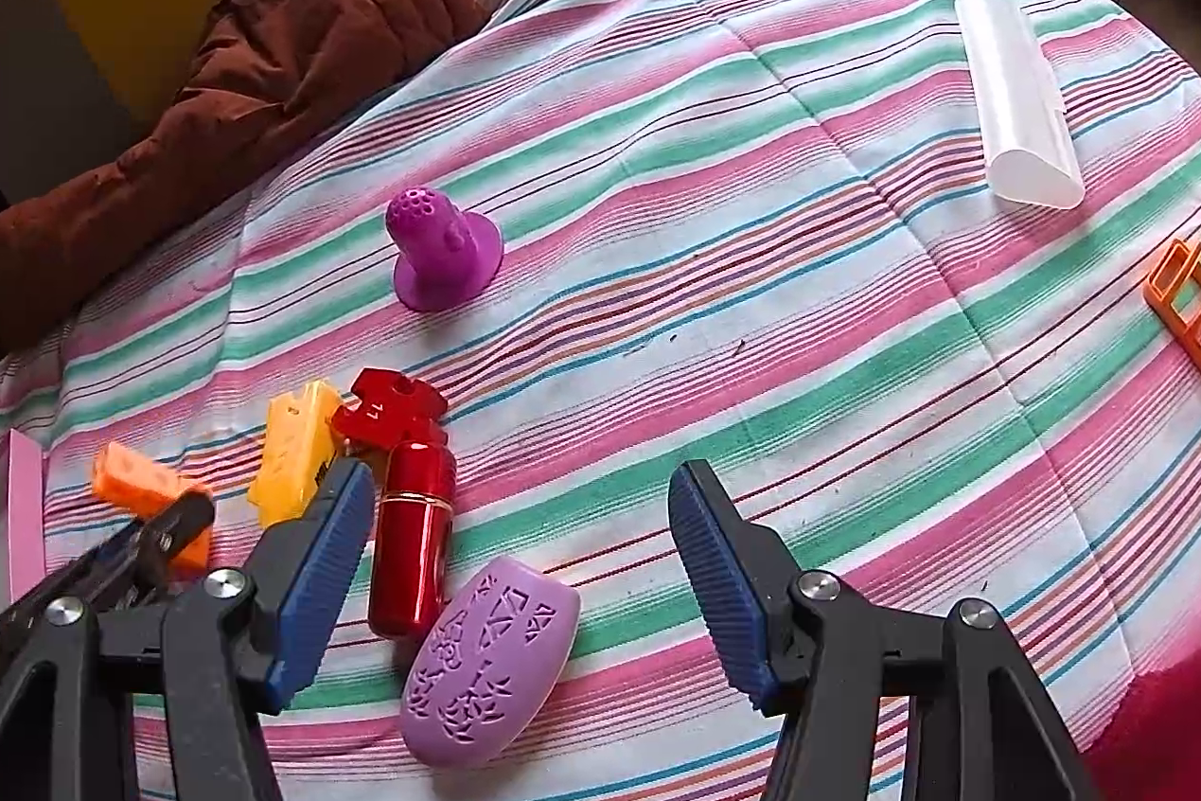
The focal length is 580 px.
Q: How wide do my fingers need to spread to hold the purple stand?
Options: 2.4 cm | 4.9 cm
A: 4.9 cm
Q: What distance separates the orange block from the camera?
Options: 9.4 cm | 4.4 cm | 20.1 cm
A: 20.1 cm
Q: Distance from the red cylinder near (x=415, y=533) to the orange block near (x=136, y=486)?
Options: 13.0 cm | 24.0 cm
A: 13.0 cm
